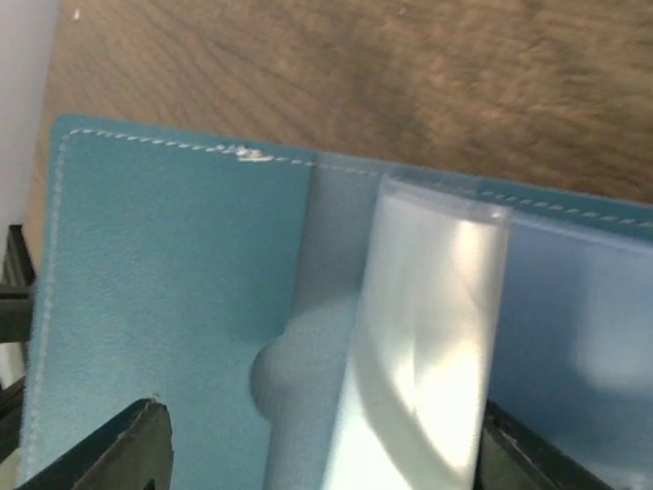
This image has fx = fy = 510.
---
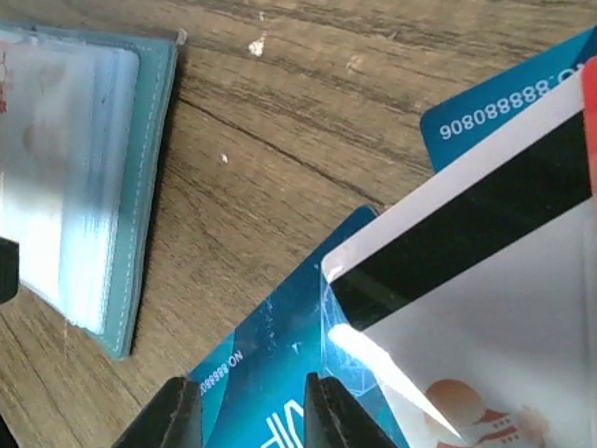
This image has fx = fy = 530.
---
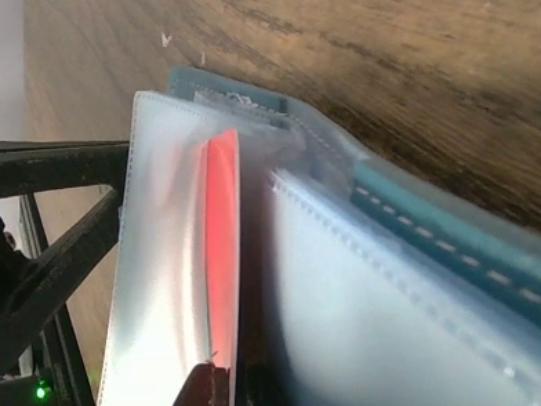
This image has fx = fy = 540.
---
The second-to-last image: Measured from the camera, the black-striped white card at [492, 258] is 10 cm away.
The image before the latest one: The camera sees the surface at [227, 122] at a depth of 14 cm.
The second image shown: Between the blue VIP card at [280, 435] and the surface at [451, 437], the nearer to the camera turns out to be the surface at [451, 437].
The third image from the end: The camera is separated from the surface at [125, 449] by 7 cm.
